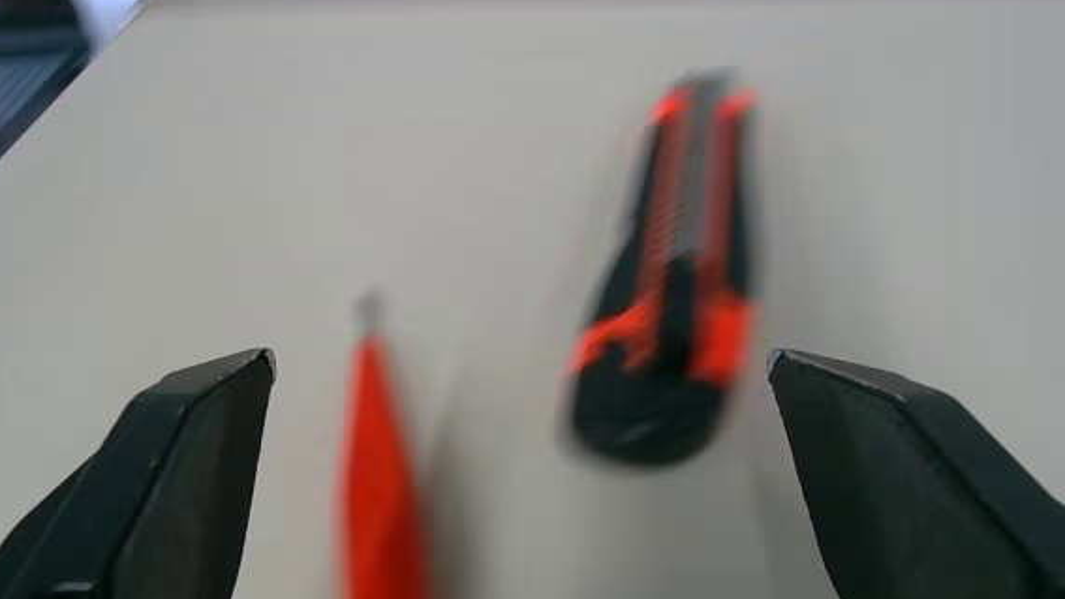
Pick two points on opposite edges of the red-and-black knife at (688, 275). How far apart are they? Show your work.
Physical size: about 3.5 cm
Opposite edges: (619, 253), (748, 295)
Size in pixels = sqrt((748 - 619)^2 + (295 - 253)^2) = 136 px
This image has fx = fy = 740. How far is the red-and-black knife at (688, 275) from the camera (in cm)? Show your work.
Depth = focal length * physical size / size in pixels = 740 * 3.5 / 136 = 19.0 cm
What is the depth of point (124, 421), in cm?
7.3
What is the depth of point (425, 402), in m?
0.18
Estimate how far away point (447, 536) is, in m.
0.16
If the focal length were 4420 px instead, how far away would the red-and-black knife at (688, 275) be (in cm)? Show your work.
Depth = focal length * physical size / size in pixels = 4420 * 3.5 / 136 = 113.8 cm
